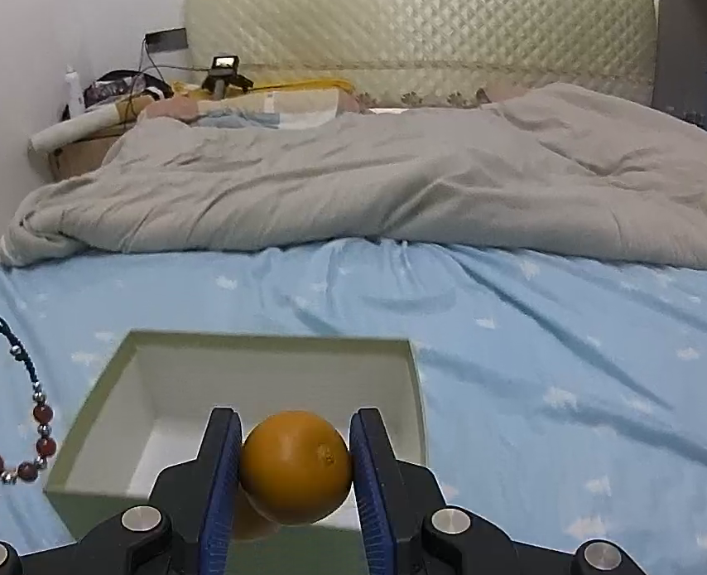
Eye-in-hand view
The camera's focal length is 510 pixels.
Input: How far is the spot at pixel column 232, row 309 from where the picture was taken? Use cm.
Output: Maybe 62.3 cm.
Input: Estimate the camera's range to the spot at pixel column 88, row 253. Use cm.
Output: It's roughly 76.0 cm from the lens.
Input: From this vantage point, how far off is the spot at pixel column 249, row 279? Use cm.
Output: It's roughly 68.6 cm from the lens.
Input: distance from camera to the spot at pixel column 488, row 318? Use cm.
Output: Close to 60.2 cm.
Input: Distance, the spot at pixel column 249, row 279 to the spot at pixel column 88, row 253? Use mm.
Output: Somewhere around 308 mm.
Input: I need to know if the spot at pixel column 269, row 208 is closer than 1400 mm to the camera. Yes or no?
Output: yes
